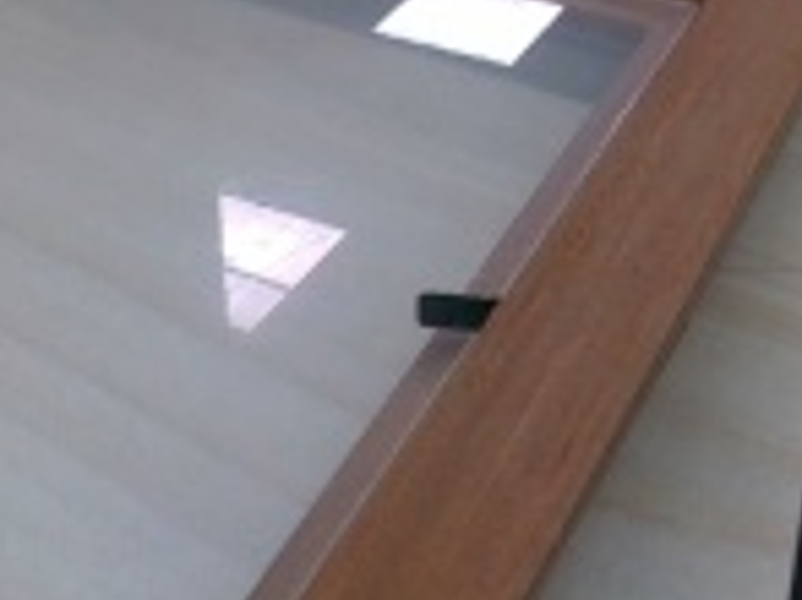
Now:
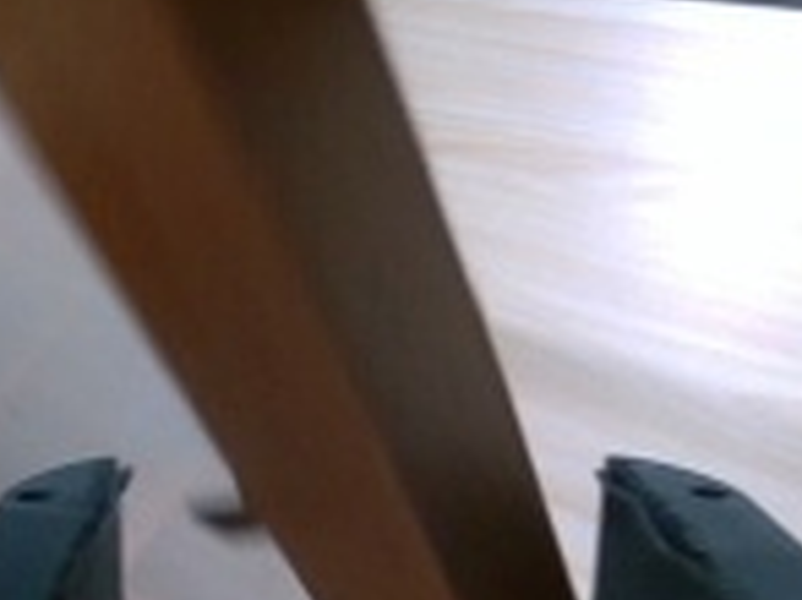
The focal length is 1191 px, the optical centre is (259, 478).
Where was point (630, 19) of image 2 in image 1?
out of view
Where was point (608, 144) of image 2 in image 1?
out of view
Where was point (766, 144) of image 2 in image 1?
out of view
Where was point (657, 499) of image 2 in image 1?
on the gripper
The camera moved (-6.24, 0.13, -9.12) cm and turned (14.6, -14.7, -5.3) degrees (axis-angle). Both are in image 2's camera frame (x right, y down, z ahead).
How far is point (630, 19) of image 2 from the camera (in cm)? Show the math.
In image 1: out of view, so can't triangulate
Depth by eye ≈ 43.8 cm
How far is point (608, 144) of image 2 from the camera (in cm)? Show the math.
In image 1: out of view, so can't triangulate
Depth by eye ≈ 38.3 cm
